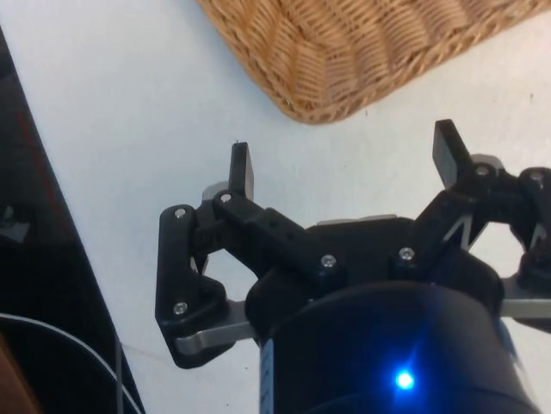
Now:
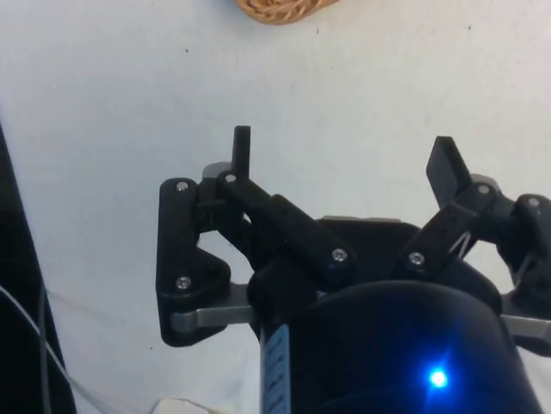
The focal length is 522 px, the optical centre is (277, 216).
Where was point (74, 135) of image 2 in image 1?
[137, 213]
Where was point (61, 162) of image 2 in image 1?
[127, 236]
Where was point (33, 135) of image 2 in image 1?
[100, 214]
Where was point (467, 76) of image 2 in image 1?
[532, 144]
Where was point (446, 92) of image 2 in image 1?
[509, 161]
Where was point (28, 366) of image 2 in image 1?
[110, 409]
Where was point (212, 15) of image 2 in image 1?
[260, 102]
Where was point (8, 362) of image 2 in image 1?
[91, 405]
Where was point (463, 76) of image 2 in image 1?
[527, 144]
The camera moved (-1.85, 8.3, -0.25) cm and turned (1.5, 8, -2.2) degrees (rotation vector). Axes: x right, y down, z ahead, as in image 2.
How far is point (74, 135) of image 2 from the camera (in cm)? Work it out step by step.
In image 1: (137, 213)
Lens distortion: small
Corrected for the turn = (137, 213) rotated by (-1.5, -8, 2.2) degrees = (55, 220)
Shift in y = 220 - 135 = 85 px
Pixels from centre = 220 - 216 = 4 px
Depth = (focal length · move down - pixels from centre · move ahead) / shift = (522 · 8.3 - 4 · (-0.25)) / 85 = (4332.6 - (-1)) / 85 = 4333.6 / 85 = 51.0 cm
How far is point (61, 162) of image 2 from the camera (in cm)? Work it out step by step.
In image 1: (127, 236)
Lens distortion: small
Corrected for the turn = (127, 236) rotated by (-1.5, -8, 2.2) degrees = (43, 244)
Shift in y = 244 - 162 = 82 px
Pixels from centre = 244 - 216 = 28 px
Depth = (focal length · move down - pixels from centre · move ahead) / shift = (522 · 8.3 - 28 · (-0.25)) / 82 = (4332.6 - (-7)) / 82 = 4339.6 / 82 = 52.9 cm
